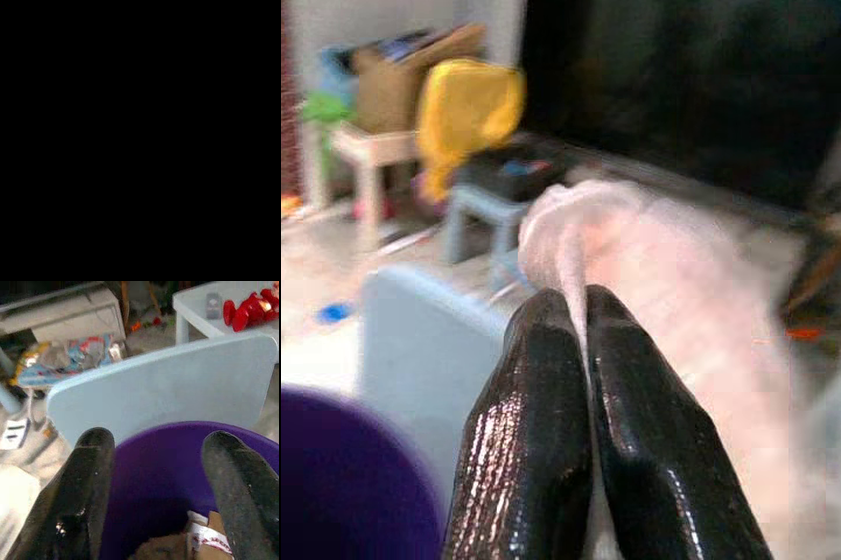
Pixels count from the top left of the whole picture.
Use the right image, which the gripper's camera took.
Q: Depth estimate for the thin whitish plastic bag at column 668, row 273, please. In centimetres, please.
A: 12.0 centimeters
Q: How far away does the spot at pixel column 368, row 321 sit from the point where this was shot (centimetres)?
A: 42.7 centimeters
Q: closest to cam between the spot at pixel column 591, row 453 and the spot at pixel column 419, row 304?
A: the spot at pixel column 591, row 453
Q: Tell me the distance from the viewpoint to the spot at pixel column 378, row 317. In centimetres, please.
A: 41.8 centimeters
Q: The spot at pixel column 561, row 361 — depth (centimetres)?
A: 6.8 centimeters
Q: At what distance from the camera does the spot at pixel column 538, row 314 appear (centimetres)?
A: 7.8 centimeters
